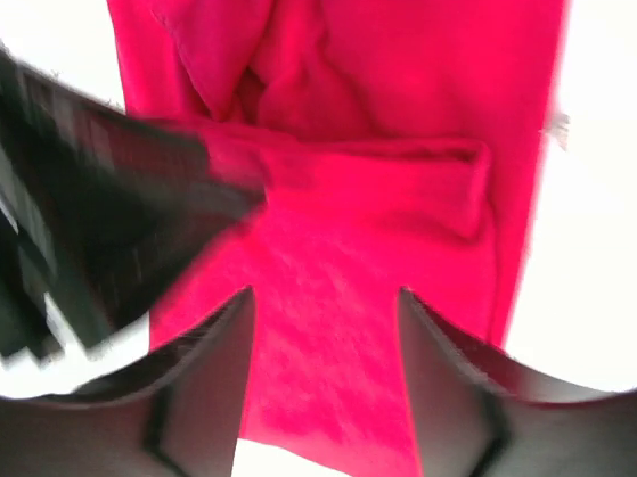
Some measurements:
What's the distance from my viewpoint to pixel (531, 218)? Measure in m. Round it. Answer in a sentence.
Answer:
Pixel (531, 218) has a depth from the camera of 0.18 meters.
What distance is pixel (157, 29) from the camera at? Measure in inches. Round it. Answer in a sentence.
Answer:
Pixel (157, 29) sits 9 inches from the camera.
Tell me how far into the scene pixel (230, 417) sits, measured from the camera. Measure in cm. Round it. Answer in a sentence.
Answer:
The depth of pixel (230, 417) is 12 centimeters.
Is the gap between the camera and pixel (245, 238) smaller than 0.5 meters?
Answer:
Yep.
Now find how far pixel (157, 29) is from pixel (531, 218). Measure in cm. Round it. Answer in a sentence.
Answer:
The distance separating pixel (531, 218) and pixel (157, 29) is roughly 19 centimeters.
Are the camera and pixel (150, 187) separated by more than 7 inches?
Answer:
Nope.
